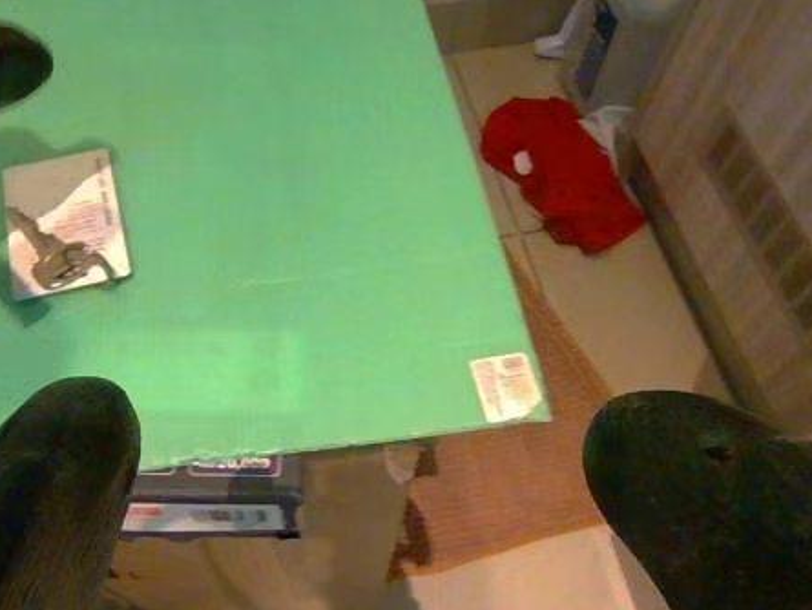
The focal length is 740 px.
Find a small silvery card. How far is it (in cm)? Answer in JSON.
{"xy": [70, 218], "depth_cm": 33.3}
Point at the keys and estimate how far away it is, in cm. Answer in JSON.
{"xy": [57, 254], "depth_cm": 32.3}
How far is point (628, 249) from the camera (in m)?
0.979
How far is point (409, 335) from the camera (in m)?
0.308
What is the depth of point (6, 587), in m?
0.063
